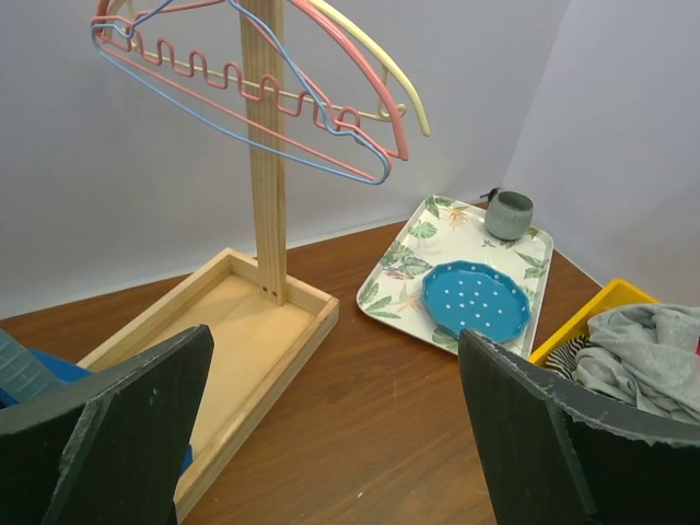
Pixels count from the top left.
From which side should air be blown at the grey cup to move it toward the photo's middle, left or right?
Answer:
right
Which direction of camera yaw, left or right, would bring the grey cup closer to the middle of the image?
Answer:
right
